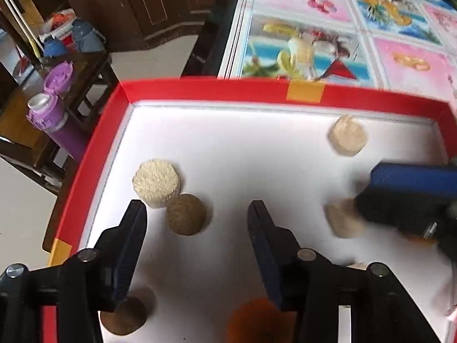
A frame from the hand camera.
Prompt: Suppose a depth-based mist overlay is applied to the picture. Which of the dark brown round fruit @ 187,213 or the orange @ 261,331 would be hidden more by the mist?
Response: the dark brown round fruit

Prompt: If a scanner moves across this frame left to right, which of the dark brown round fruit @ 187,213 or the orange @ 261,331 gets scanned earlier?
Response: the dark brown round fruit

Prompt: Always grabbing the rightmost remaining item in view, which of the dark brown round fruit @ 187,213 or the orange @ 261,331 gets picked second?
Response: the dark brown round fruit

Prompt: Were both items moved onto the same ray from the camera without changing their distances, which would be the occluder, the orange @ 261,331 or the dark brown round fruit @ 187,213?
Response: the orange

